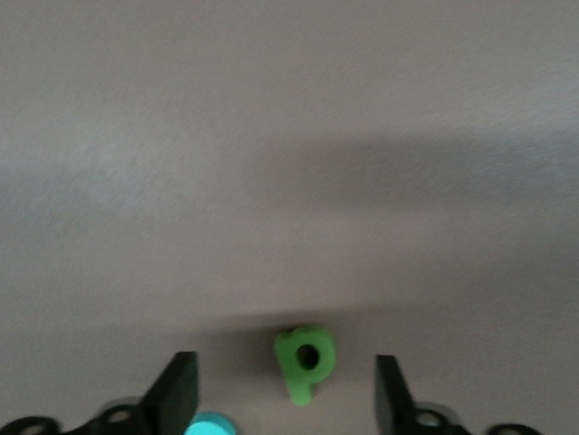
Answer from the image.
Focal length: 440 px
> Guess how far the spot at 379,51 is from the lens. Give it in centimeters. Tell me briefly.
The spot at 379,51 appears at a camera distance of 18.3 centimeters.
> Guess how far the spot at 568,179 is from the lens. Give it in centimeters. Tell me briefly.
The spot at 568,179 appears at a camera distance of 18.7 centimeters.
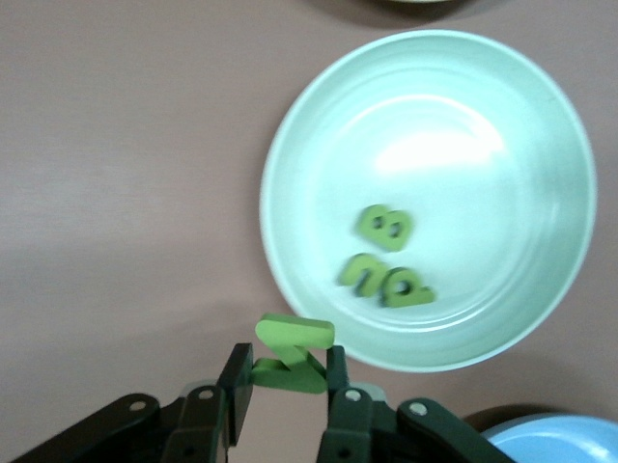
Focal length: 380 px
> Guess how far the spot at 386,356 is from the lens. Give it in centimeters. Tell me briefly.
The spot at 386,356 appears at a camera distance of 22.7 centimeters.
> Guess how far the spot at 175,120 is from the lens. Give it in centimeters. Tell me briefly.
The spot at 175,120 appears at a camera distance of 22.4 centimeters.
